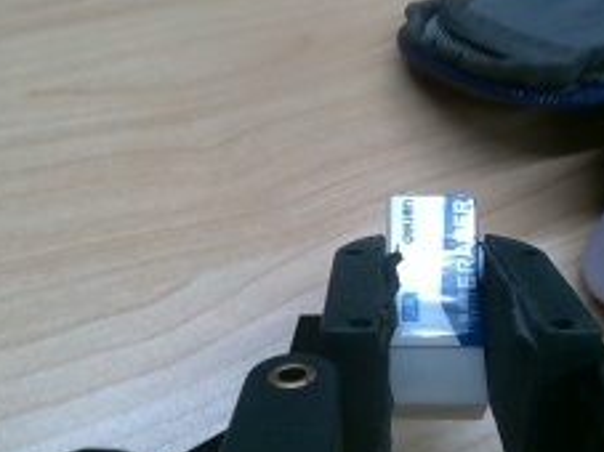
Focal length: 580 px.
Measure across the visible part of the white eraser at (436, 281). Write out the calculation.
Actual size ~ 3.8 cm
Edge pixels: (435, 195), (439, 415)
Size in the image = sqrt((439 - 435)**2 + (415 - 195)**2) = 220 px
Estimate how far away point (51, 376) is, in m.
0.132
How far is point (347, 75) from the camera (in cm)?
20.4
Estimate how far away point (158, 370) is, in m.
0.134
